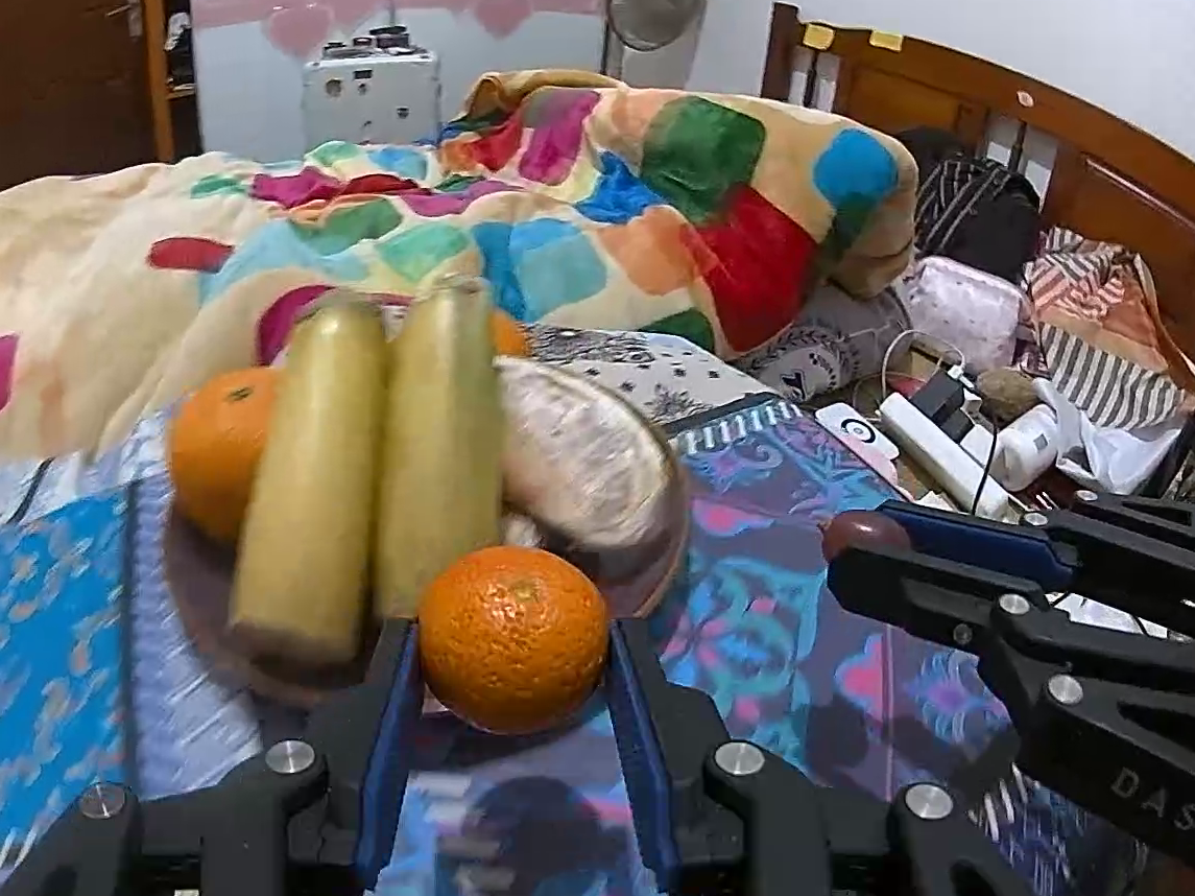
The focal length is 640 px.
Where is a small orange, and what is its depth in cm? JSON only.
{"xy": [512, 628], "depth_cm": 10.7}
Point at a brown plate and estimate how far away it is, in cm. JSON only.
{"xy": [634, 575], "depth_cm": 20.0}
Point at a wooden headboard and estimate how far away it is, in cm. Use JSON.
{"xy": [871, 90], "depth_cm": 111.4}
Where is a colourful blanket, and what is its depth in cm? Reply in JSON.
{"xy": [48, 311], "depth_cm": 42.3}
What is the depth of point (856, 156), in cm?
52.0
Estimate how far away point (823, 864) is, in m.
0.056
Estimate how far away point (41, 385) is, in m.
0.382
